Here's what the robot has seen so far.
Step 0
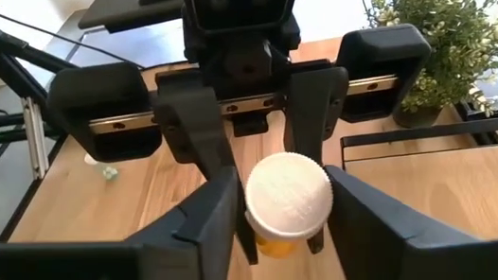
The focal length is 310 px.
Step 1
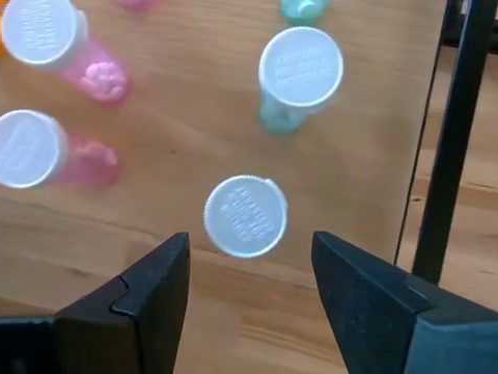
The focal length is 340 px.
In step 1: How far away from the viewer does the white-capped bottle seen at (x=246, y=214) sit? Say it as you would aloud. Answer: ten centimetres
